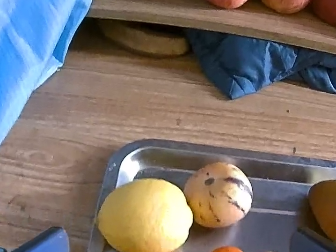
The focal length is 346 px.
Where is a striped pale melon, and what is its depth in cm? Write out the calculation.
Pixel: (218, 194)
Edges: (208, 163), (230, 225)
Apparent size = √((230 − 208)² + (225 − 163)²) = 66 px
True size ≈ 4.7 cm
Distance = focal length × true size / apparent size = 346 × 4.7 / 66 = 24.6 cm
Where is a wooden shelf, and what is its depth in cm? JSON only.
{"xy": [316, 34], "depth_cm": 34.9}
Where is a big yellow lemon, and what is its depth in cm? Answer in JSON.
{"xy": [145, 217], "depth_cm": 21.1}
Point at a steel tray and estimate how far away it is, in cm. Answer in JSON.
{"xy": [269, 156], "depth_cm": 27.3}
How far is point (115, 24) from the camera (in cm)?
37.9
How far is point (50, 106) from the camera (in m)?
0.321
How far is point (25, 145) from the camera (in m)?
0.287
